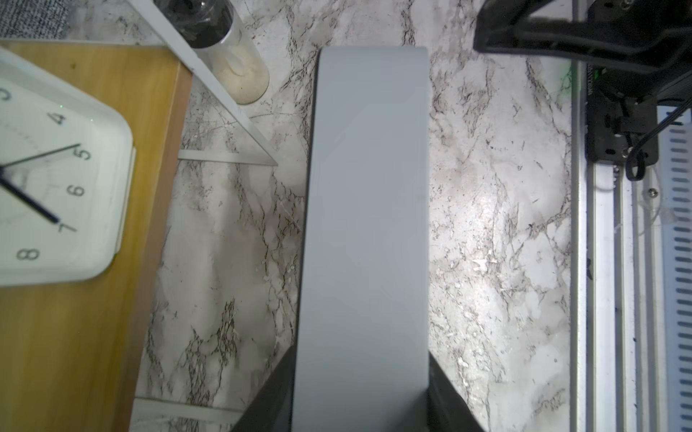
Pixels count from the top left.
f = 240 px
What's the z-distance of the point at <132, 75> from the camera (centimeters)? It's 14 centimeters away.
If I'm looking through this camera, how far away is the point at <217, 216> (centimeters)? Roughly 29 centimeters.
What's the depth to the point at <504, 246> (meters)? It's roughly 0.28 meters from the lens.
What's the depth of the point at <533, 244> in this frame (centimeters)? 27 centimeters from the camera.
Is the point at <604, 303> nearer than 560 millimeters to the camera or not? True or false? True.
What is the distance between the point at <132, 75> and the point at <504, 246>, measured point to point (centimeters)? Around 35 centimeters, point to point.
